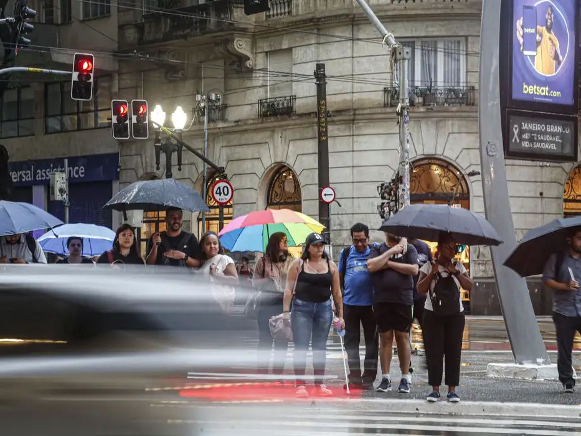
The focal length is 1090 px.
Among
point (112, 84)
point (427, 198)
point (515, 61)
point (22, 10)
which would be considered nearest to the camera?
point (515, 61)

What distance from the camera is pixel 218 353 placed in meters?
5.24

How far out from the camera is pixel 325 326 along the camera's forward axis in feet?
38.9

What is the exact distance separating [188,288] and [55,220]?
438 inches

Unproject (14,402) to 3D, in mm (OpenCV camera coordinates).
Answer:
(-1232, 820, 4882)

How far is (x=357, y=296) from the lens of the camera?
41.4 ft

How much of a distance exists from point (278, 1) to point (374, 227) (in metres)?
8.40

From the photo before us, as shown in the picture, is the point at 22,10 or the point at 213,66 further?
the point at 213,66

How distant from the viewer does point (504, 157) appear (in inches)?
578

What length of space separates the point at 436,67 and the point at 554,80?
19.9 meters

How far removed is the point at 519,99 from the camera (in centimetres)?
1449

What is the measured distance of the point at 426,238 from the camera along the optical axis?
476 inches

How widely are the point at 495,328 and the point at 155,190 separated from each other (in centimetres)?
1484

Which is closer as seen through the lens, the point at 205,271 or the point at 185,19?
the point at 205,271

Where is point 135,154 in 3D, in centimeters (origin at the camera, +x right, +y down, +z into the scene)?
(-586, -239, 4134)

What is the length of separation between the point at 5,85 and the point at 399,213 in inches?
1141

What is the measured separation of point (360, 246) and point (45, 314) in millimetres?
7806

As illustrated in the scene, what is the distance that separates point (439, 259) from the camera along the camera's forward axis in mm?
11468

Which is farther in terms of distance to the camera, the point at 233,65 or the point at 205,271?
the point at 233,65

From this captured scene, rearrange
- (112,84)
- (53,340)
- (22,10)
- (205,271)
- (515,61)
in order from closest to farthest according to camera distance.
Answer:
1. (53,340)
2. (205,271)
3. (515,61)
4. (22,10)
5. (112,84)

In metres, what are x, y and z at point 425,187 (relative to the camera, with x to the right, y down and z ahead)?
(4.20, -0.94, 34.17)

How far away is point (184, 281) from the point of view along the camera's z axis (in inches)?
217

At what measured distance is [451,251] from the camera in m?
11.5
